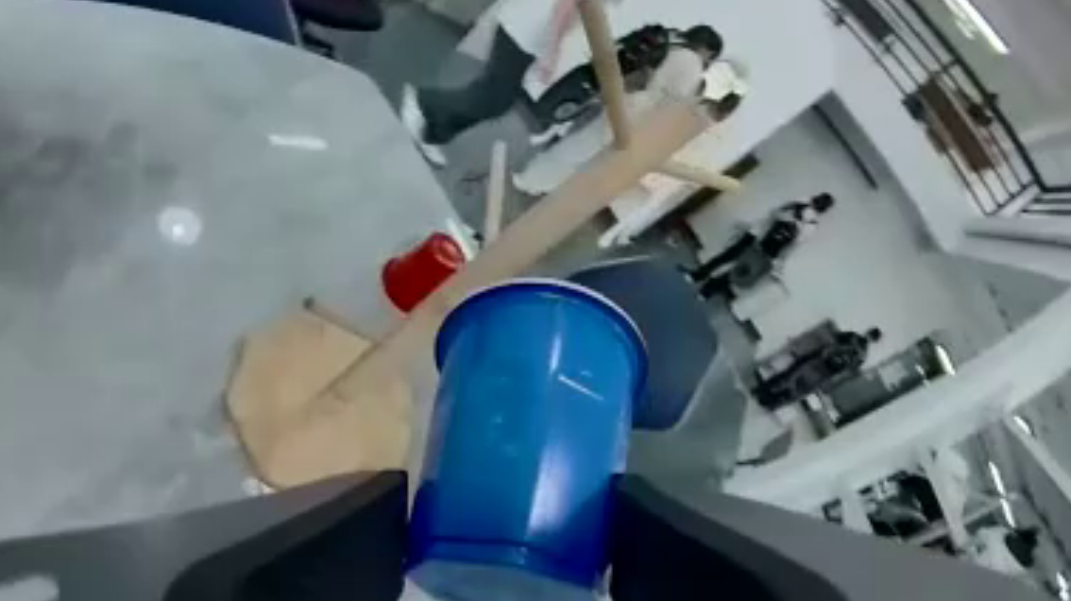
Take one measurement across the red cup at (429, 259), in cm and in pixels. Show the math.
Physical size ≈ 9.4 cm
Edge pixels: (388, 295), (454, 238)
Size in pixels = √((454 - 388)² + (295 - 238)²) = 87 px
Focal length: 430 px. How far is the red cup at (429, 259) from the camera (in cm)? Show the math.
Depth = focal length × physical size / size in pixels = 430 × 9.4 / 87 = 46.5 cm
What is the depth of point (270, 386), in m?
0.298
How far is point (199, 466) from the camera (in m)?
0.238
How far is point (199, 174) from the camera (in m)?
0.355
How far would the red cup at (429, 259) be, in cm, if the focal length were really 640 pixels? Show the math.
Depth = focal length × physical size / size in pixels = 640 × 9.4 / 87 = 69.1 cm
